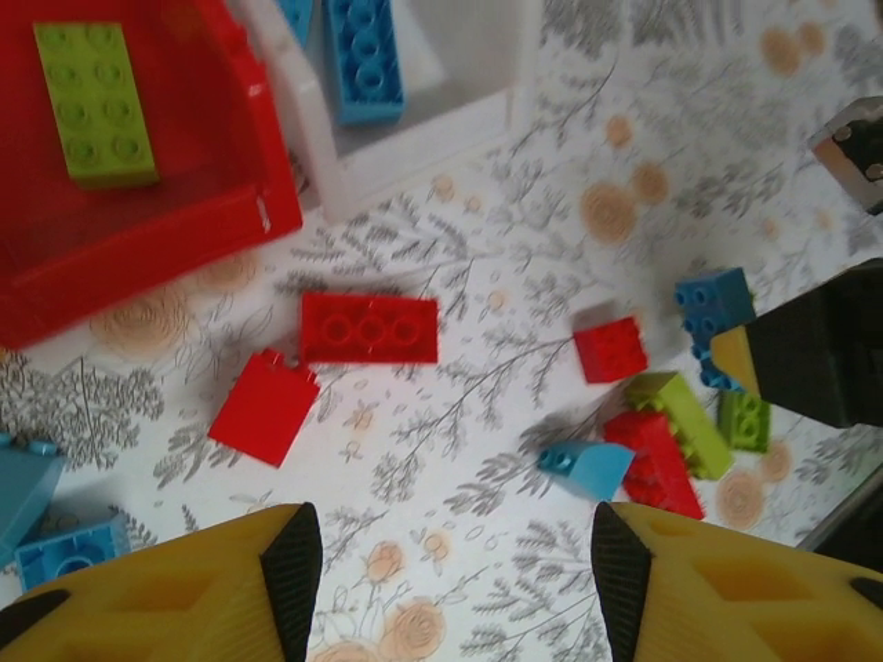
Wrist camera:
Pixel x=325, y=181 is 1.8 in above the table.
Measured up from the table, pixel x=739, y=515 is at 0.0 in.
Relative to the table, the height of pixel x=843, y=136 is 5.4 in.
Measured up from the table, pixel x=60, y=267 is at 1.9 in.
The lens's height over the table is 10.4 in.
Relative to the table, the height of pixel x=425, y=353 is 0.8 in.
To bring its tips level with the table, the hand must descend 6.9 in.
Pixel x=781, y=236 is 0.0 in above the table.
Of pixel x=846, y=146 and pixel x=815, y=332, pixel x=815, y=332 is lower.
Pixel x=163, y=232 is 1.8 in above the table.
